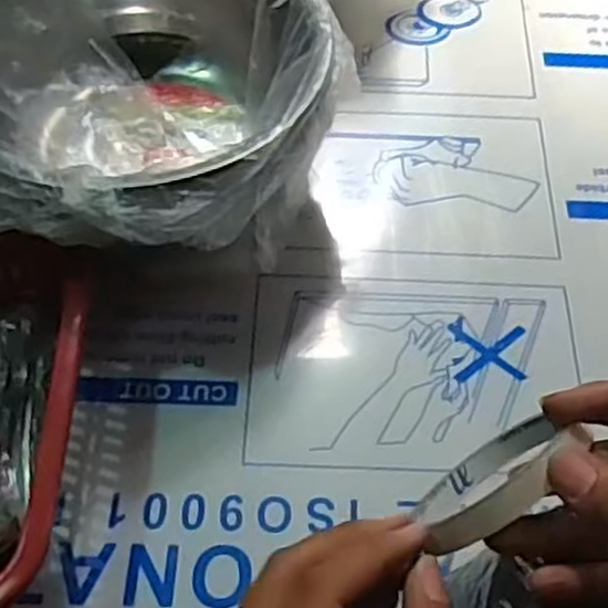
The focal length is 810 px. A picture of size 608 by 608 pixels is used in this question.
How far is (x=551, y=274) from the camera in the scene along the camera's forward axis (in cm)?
64.4

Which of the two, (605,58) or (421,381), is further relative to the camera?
(605,58)

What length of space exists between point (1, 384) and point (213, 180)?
0.20 metres

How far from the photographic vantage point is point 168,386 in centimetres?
59.0

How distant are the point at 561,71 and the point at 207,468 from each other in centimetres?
49.8

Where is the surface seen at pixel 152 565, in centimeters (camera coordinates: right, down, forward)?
(-9.7, 16.7, 52.4)

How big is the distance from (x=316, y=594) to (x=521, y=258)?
1.444 ft

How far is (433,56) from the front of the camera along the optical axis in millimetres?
769

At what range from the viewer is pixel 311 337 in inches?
24.05

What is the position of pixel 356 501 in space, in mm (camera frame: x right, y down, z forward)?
(36, 133, 545)

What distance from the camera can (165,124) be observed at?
0.67m

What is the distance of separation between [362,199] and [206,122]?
0.470ft

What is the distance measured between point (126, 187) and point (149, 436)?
0.18m

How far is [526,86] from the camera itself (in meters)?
0.75

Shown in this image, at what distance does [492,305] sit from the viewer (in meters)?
0.63

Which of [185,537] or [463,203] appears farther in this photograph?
[463,203]

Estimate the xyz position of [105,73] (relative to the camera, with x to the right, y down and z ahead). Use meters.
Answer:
(-0.161, -0.188, 0.669)

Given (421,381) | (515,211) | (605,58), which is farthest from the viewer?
(605,58)

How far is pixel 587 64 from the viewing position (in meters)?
0.76

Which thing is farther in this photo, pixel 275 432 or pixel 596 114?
pixel 596 114

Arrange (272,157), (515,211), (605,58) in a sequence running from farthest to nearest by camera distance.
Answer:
(605,58) → (515,211) → (272,157)

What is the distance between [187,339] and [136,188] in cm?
14.8

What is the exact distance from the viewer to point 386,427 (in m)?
0.57
